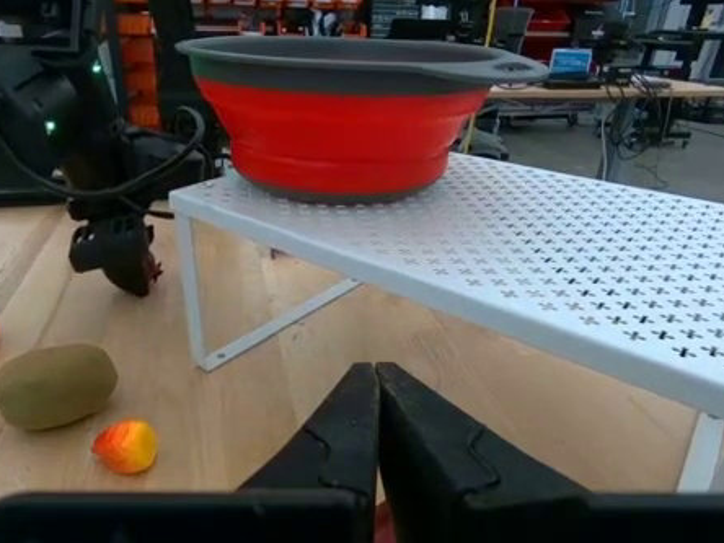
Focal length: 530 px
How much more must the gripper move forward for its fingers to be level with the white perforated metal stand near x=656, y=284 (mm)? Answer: 117 mm.
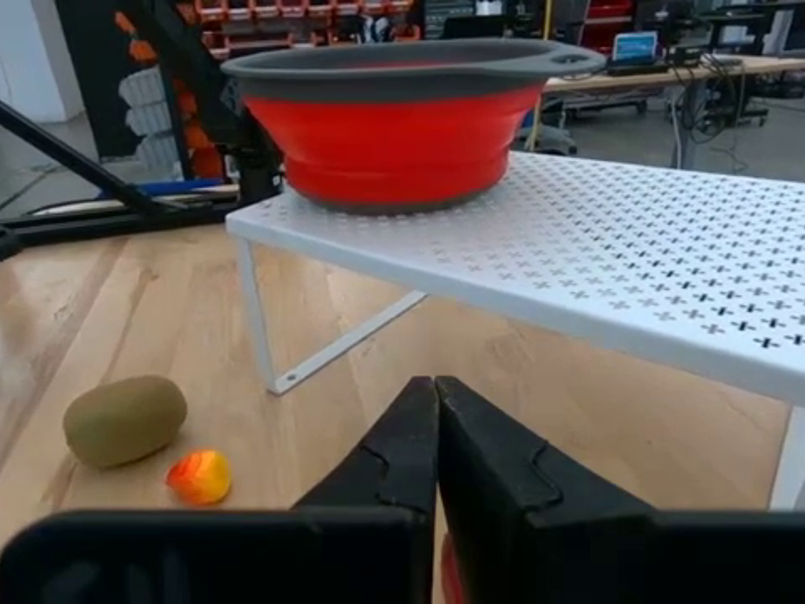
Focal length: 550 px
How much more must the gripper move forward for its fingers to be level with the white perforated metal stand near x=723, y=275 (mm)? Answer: 114 mm.
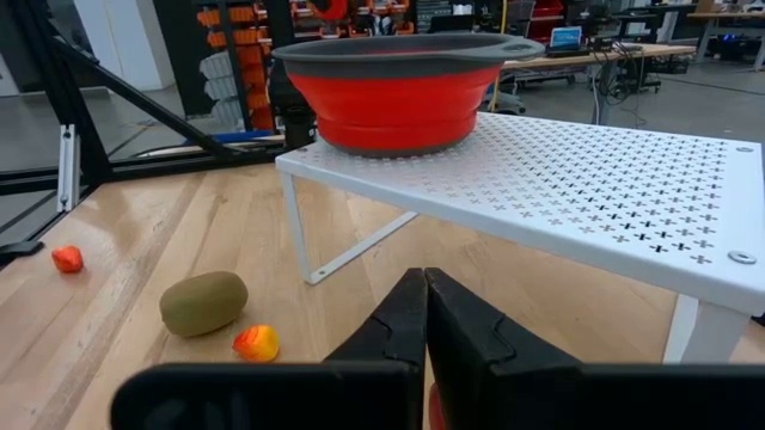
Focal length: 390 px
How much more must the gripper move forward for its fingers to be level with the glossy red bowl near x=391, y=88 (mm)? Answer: 165 mm.
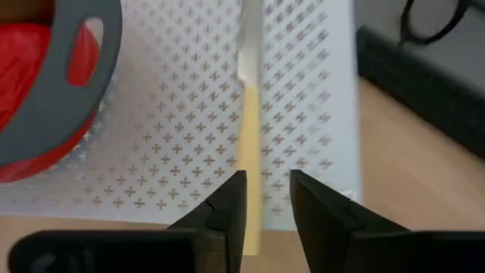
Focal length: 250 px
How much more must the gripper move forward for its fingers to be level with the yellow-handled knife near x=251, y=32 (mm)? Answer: 112 mm.
